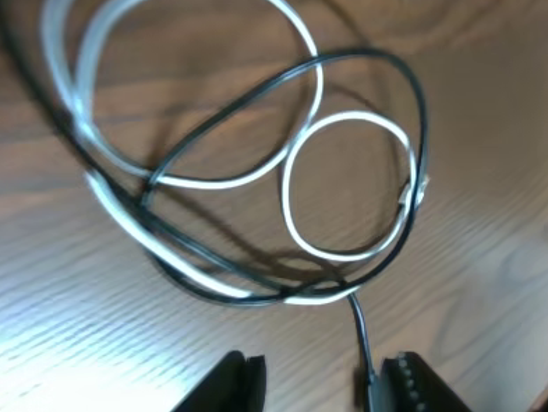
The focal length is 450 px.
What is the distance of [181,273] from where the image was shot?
0.22 metres

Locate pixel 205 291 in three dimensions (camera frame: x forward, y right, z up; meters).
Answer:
(0.224, -0.033, -0.041)

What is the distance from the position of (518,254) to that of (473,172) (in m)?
0.11

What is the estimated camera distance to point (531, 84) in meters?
0.35

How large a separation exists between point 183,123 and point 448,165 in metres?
0.19

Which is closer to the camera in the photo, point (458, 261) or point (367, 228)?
point (367, 228)

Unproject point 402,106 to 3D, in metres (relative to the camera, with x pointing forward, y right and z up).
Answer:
(0.277, 0.080, 0.062)

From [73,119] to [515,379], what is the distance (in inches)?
16.71

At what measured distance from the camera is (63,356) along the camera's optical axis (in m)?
0.20

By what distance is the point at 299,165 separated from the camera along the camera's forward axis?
0.796ft

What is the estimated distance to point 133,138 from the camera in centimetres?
19.8

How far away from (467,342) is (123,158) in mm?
298

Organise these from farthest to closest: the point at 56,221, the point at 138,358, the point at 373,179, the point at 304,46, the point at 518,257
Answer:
the point at 518,257 > the point at 373,179 > the point at 304,46 > the point at 138,358 > the point at 56,221

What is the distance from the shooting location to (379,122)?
0.27 metres

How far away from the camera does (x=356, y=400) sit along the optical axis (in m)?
0.29

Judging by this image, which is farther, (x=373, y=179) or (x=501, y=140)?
(x=501, y=140)

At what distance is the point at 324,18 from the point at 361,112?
2.16 inches

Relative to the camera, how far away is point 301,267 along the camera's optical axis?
25.3cm

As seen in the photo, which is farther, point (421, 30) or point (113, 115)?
point (421, 30)

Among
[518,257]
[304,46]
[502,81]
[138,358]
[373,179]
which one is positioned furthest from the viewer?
[518,257]

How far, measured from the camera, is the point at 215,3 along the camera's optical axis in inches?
8.19

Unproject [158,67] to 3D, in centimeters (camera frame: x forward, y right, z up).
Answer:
(19.9, -4.8, 5.8)

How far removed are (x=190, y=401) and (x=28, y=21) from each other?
159mm
